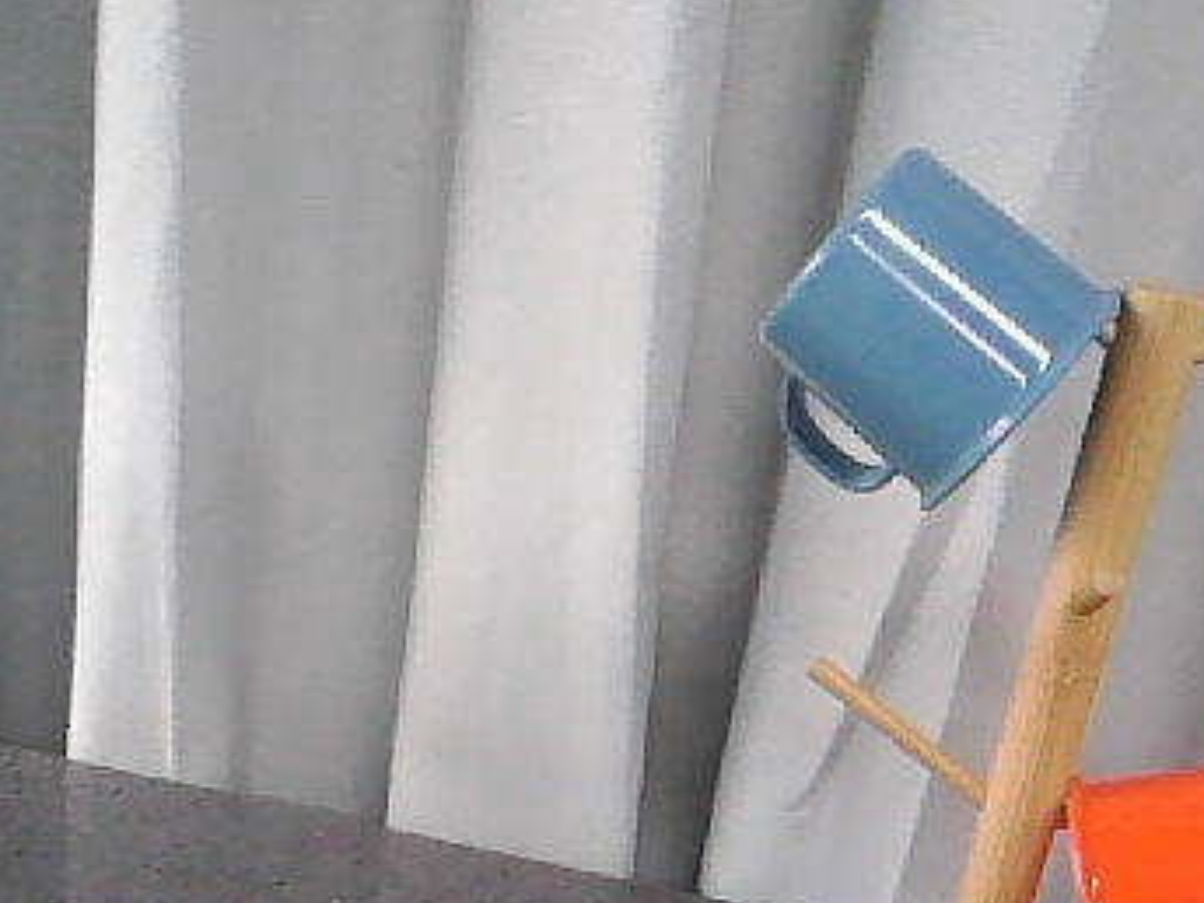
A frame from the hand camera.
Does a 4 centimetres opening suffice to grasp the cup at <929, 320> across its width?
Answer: No
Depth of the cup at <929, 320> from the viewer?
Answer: From the lens, the cup at <929, 320> is about 0.430 metres away.
